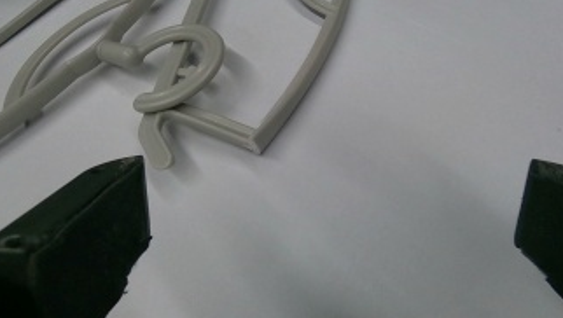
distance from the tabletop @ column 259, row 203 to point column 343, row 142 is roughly 4.9 centimeters
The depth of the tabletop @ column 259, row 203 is 16.9 centimeters.
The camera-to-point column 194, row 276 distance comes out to 15.6 centimeters.
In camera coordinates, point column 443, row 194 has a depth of 16.0 centimeters.
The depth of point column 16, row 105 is 21.6 centimeters.
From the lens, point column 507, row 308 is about 13.3 centimeters away.
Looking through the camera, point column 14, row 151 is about 20.8 centimeters away.
